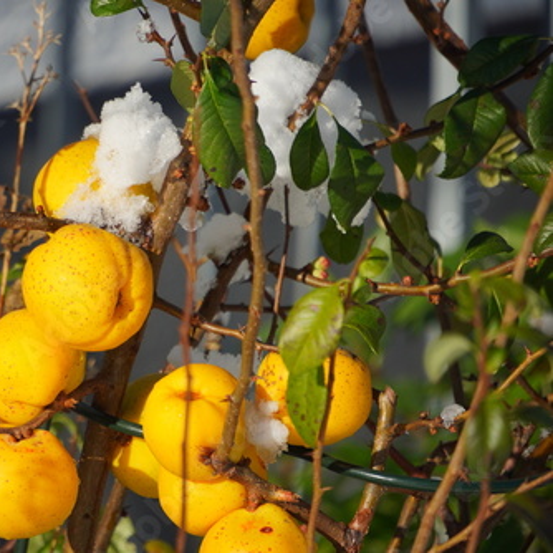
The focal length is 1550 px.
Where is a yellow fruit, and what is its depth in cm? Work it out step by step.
Position in the image: (88, 287)
Edge pixels: (27, 260), (146, 313)
Size in pixels = √((146 - 27)² + (313 - 260)²) = 130 px
True size ≈ 5.0 cm
Distance = focal length × true size / size in pixels = 1550 × 5.0 / 130 = 59.6 cm
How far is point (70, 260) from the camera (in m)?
0.588
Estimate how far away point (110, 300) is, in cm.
58.6
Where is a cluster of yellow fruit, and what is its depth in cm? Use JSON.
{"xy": [42, 368], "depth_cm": 61.3}
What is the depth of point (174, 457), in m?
0.590
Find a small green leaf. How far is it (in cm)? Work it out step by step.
Position in the image: (310, 356)
Edge pixels: (302, 437), (318, 288)
Size in pixels = √((318 - 302)² + (437 - 288)²) = 150 px
True size ≈ 5.1 cm
Distance = focal length × true size / size in pixels = 1550 × 5.1 / 150 = 52.7 cm
